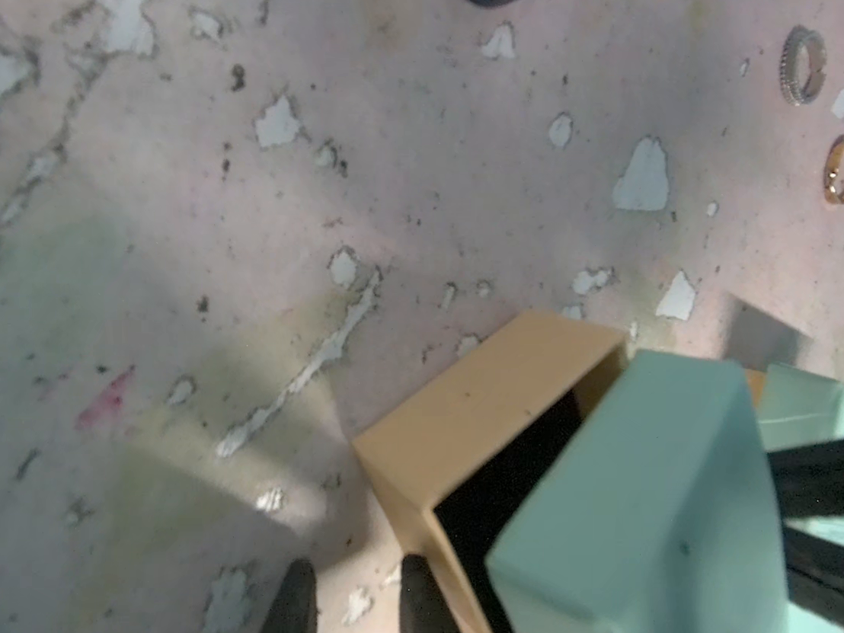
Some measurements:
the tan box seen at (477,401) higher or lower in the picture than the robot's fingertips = Higher.
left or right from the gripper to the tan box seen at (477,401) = Right.
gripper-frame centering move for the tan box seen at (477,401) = Right 2.2 cm, up 2.7 cm.
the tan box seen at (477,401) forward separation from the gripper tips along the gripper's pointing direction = 1.1 cm.
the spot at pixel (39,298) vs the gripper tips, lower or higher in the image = Higher.
